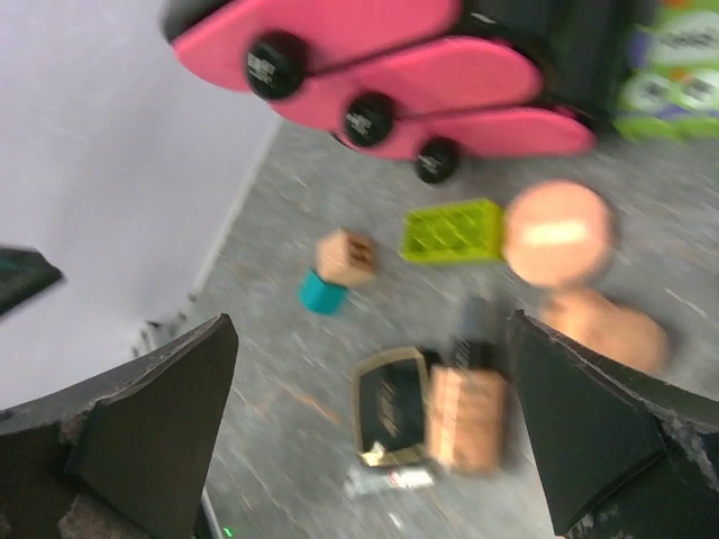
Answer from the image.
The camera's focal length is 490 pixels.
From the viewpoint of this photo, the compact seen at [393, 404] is 294 millimeters away.
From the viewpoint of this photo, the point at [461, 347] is 257 millimeters away.
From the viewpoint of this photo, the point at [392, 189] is 370 millimeters away.
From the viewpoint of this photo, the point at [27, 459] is 63 millimeters away.
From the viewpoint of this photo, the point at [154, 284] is 644 millimeters away.
